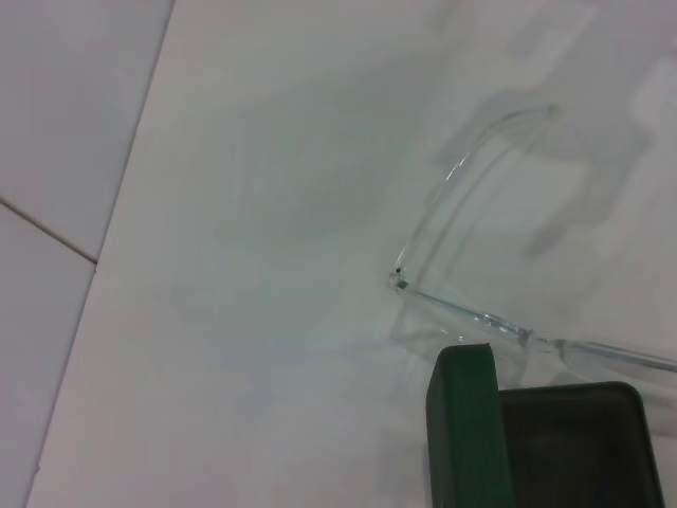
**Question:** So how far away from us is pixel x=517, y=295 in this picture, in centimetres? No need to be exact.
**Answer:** 32 cm.

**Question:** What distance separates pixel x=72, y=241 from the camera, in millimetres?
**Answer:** 441 mm.

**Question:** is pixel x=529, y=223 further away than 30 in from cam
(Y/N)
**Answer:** N.

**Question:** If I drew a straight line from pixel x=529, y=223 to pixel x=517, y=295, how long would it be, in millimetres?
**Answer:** 41 mm.

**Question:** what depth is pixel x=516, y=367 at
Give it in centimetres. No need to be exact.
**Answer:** 30 cm.

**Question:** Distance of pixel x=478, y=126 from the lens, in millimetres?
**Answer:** 377 mm.

